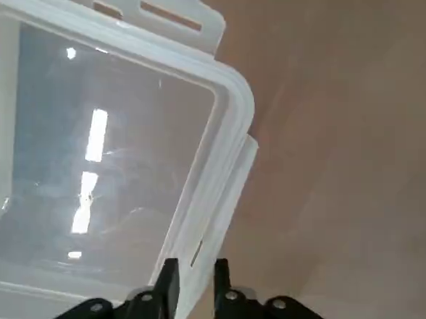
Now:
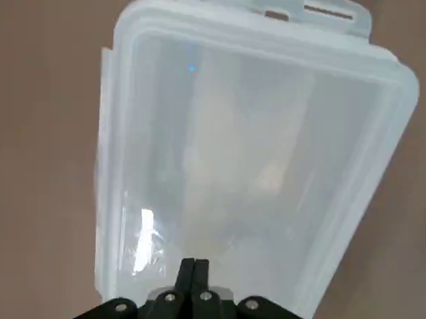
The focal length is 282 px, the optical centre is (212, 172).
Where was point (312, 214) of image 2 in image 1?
[47, 177]
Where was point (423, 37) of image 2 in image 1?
out of view
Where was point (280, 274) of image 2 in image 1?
[23, 244]
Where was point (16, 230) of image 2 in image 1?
out of view
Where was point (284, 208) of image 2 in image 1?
[8, 167]
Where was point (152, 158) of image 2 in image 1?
out of view
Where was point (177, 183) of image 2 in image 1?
out of view
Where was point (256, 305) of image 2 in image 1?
on the gripper
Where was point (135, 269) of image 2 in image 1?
out of view
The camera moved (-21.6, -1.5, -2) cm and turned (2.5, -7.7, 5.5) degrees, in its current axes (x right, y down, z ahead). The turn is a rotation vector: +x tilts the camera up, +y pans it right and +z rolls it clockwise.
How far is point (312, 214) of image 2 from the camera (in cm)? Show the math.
Same point in image 1: (47, 177)
Lens distortion: small
With the camera's turn undone = (47, 177) rotated by (-2.5, 7.7, -5.5) degrees = (96, 202)
Parallax in x = 96 − 312 = -216 px
Pixels from centre = 96 − 212 = -116 px
Depth = (focal length × move right − pixels from centre × move ahead) ÷ parallax = (282 × (-21.6) − (-116) × (-2)) ÷ (-216) = (-6091.2 − 232) ÷ (-216) = -6323.2 ÷ (-216) = 29.3 cm
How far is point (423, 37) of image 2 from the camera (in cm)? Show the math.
Same point in image 1: out of view, so can't triangulate
Depth ≈ 23.4 cm
